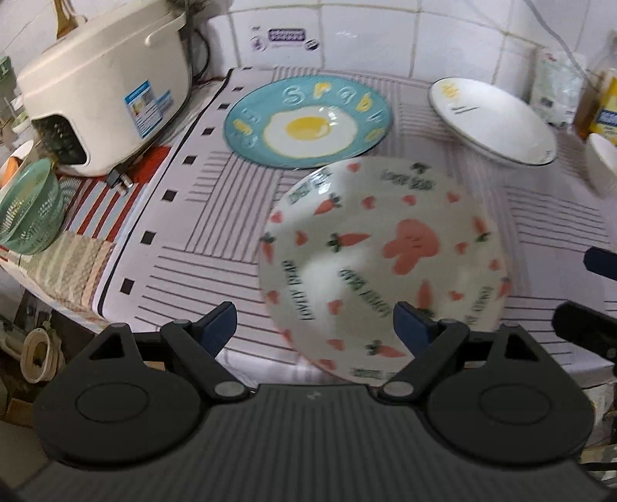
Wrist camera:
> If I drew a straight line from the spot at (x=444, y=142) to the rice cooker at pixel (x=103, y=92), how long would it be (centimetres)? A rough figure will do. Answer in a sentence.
It's about 41 cm.
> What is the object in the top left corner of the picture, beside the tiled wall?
It is a white kitchen appliance with a handle and a blue label, which looks like a rice cooker.
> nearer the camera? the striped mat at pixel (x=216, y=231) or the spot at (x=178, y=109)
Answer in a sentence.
That's the striped mat at pixel (x=216, y=231).
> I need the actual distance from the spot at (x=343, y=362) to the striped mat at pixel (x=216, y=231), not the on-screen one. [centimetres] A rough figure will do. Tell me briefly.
roughly 17 cm
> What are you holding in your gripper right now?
I'm not holding anything; my gripper is open and empty.
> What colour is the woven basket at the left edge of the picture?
Green
